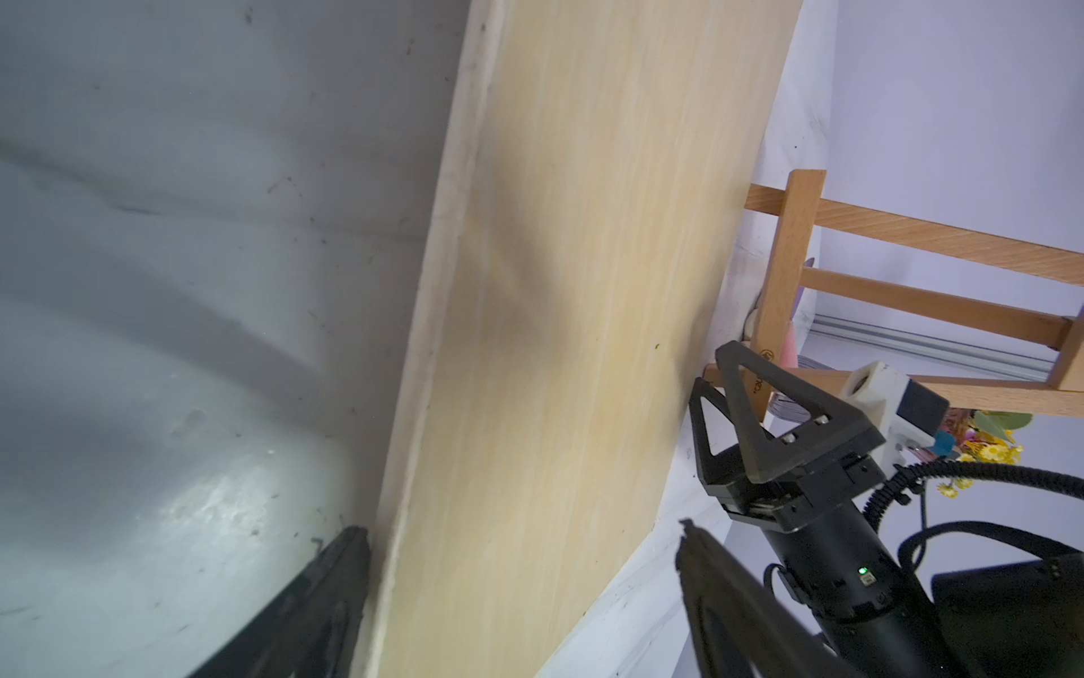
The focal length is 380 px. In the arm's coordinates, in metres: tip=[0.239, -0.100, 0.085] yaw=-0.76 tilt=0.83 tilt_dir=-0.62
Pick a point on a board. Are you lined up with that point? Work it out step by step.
Board: at (611, 104)
Spot straight below the gripper: (479, 503)
Gap right in the picture ~ 0.059 m
Gap up in the picture ~ 0.100 m
Picture right, in the arm's axes = (cos(yaw), sin(yaw)) = (cos(-0.76), sin(-0.76)) = (0.725, -0.689)
Picture up, in the arm's axes = (-sin(yaw), cos(yaw)) = (0.689, 0.725)
Move = gap right * picture right + gap up * picture up = 0.059 * (0.725, -0.689) + 0.100 * (0.689, 0.725) = (0.112, 0.032) m
Target = tip + move = (0.239, -0.100) + (0.112, 0.032) = (0.351, -0.068) m
Length of the move = sqrt(0.112**2 + 0.032**2) = 0.116 m
Lined up (within 0.02 m)? 0.116 >= 0.02, so no
